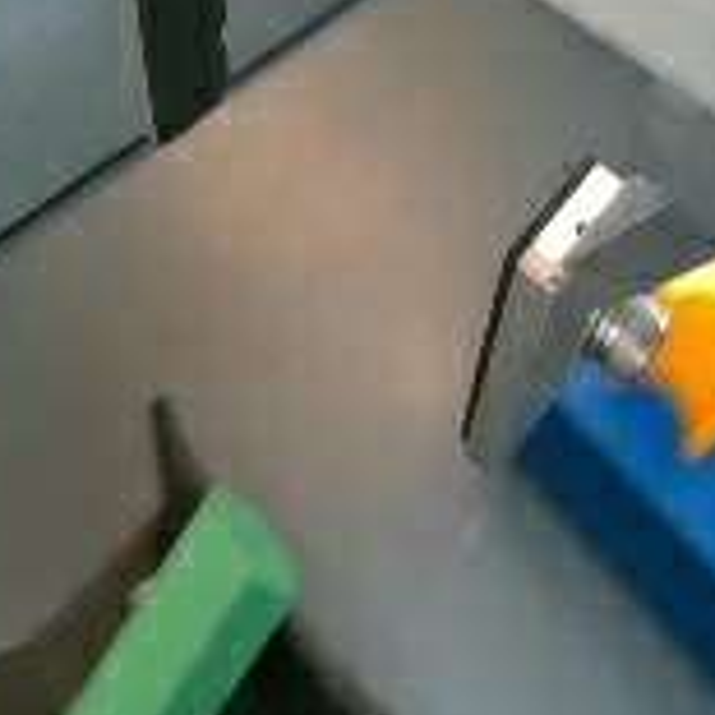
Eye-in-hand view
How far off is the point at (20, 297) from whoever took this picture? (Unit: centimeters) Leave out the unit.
35.7
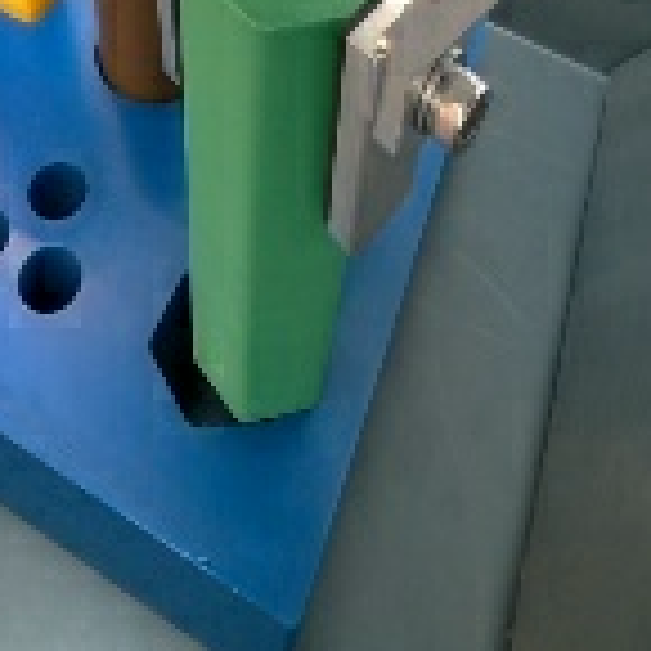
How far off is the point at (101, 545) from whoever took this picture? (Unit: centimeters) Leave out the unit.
19.9
